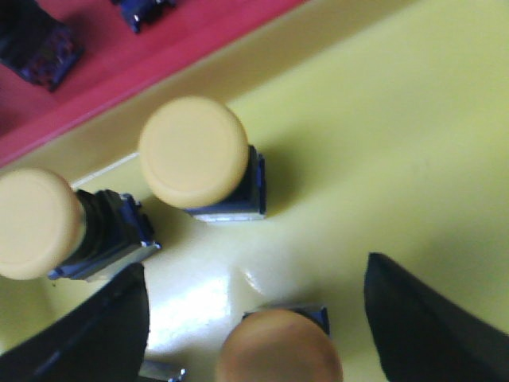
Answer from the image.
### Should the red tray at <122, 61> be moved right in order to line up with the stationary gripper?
yes

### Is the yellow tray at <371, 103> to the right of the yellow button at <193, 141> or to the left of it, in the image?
right

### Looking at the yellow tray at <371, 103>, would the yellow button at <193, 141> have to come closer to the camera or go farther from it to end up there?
farther

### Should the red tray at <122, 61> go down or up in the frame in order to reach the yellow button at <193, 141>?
down

